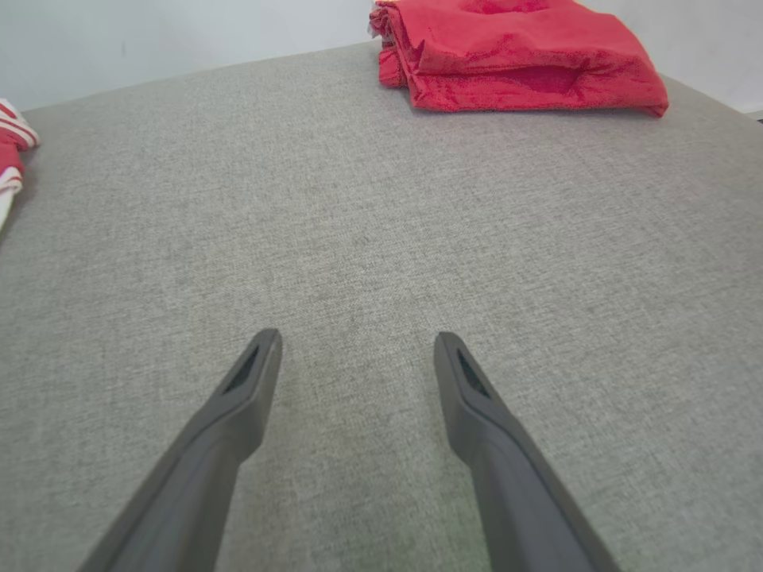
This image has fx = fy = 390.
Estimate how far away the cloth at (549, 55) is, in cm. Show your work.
Physical size ≈ 14.6 cm
Opposite edges: (381, 52), (648, 58)
Apparent size = √((648 - 381)² + (58 - 52)²) = 267 px
Distance from the camera = focal length · physical size / apparent size = 390 · 14.6 / 267 = 21.3 cm
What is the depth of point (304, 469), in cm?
10.8
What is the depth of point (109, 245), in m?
0.160
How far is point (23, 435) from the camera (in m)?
0.114
